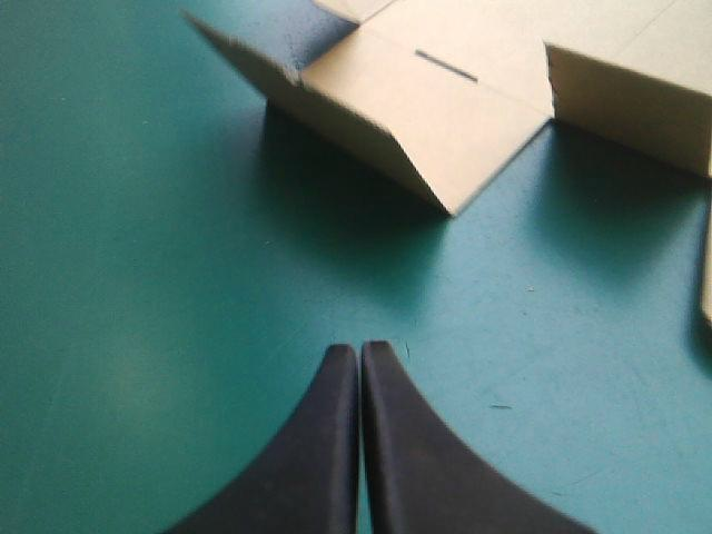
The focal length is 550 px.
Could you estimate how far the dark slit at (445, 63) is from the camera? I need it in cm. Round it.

41 centimetres

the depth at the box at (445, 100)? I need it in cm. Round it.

39 centimetres

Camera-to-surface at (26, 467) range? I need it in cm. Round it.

26 centimetres

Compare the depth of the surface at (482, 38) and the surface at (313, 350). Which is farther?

The surface at (482, 38)

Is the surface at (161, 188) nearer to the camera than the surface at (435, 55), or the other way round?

The surface at (161, 188)

